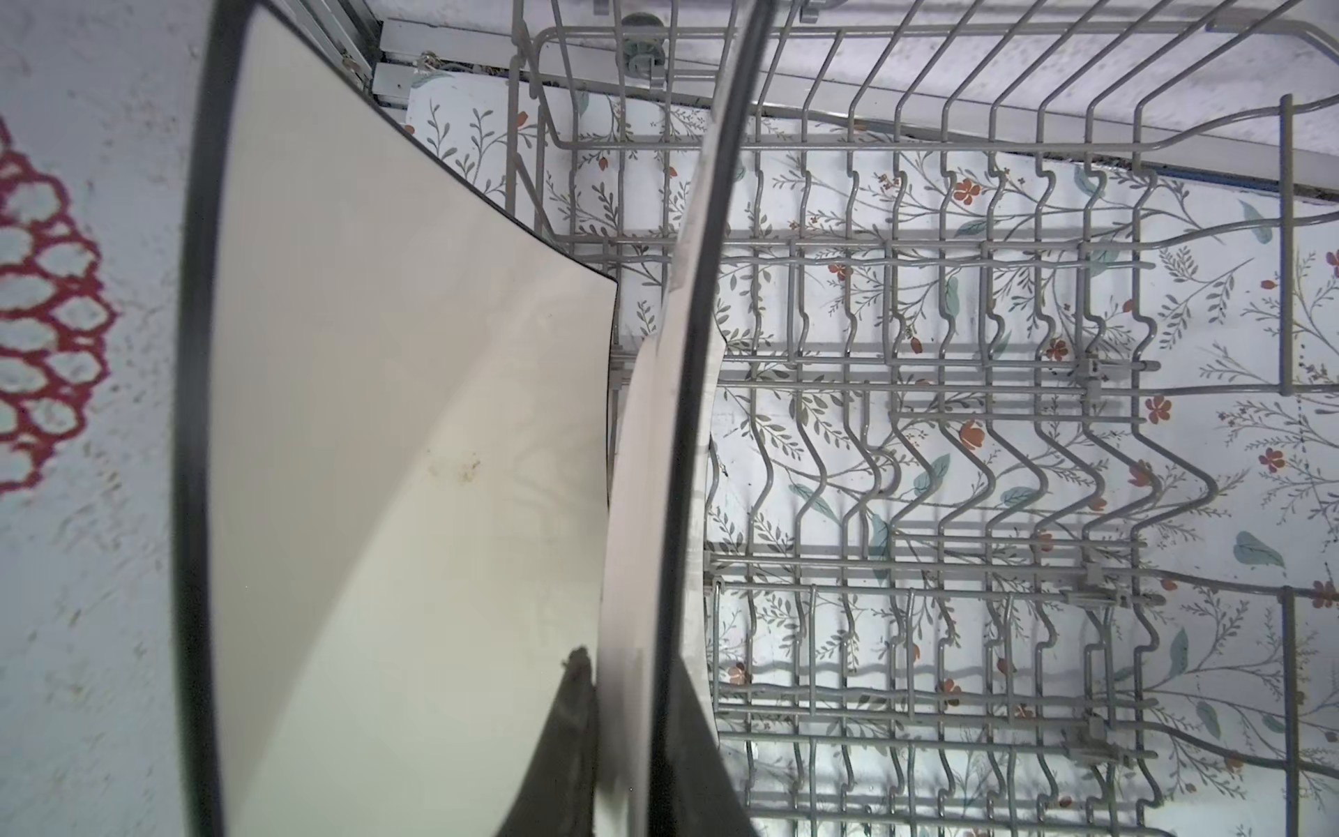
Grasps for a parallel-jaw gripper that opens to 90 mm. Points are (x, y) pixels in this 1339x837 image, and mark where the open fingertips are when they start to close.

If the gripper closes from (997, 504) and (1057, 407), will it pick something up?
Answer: Yes

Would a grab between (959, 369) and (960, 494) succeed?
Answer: No

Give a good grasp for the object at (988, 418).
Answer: [[1040, 397], [1047, 488]]

